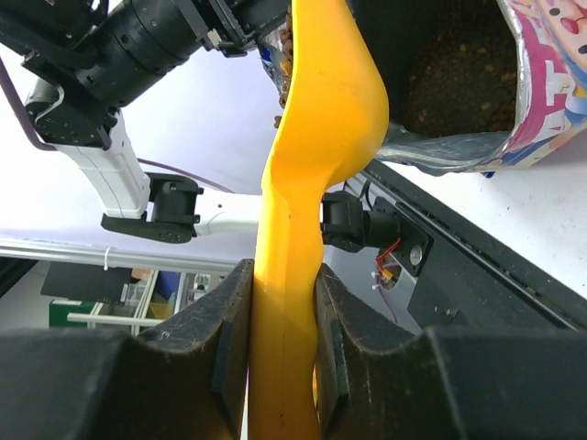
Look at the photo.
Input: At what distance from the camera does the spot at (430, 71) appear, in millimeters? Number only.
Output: 360
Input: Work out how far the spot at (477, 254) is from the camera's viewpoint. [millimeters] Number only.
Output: 433
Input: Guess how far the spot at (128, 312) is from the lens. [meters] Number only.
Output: 3.055
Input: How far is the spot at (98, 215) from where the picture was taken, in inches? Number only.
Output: 31.3
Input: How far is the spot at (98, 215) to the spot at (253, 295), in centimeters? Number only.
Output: 79.3
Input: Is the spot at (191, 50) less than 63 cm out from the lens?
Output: Yes
